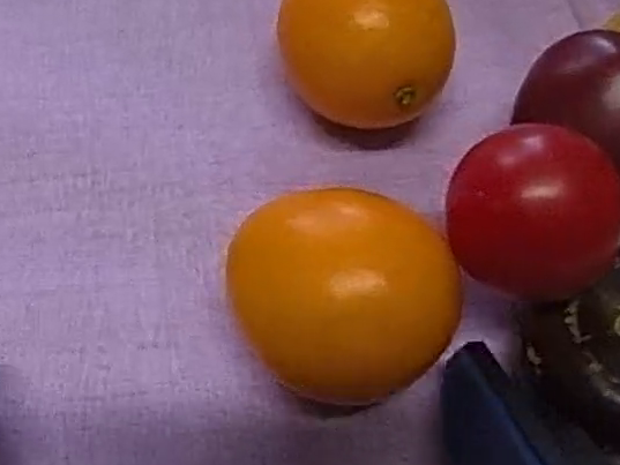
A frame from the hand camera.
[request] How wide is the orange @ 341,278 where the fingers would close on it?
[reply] About 34 millimeters
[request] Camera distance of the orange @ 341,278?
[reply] About 101 millimeters
